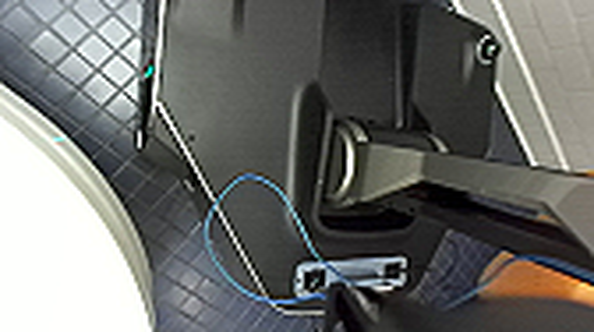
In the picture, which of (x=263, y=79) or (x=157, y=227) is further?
(x=157, y=227)

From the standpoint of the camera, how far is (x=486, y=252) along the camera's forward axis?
3.990ft

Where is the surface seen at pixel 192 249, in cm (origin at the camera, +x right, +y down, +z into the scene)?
(-23.7, 17.6, 75.0)

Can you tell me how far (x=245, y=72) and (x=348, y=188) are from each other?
0.216 metres

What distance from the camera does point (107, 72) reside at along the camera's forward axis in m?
0.616

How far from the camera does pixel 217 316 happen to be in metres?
0.806

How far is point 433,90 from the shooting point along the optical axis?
1.950 ft

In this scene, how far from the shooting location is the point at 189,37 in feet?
1.329

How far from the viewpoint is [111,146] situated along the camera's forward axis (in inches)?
25.27

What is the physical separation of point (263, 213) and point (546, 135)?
114.4 cm

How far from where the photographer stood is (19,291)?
11.32 inches

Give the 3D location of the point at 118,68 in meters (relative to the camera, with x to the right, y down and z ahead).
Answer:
(-0.344, -0.209, 0.622)

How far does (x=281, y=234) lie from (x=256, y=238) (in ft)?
0.123

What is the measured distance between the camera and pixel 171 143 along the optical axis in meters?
0.397

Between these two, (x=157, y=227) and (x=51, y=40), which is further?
(x=157, y=227)

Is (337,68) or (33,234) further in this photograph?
(337,68)

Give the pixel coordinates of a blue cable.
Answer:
(238,231)

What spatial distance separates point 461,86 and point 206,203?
53.5 centimetres
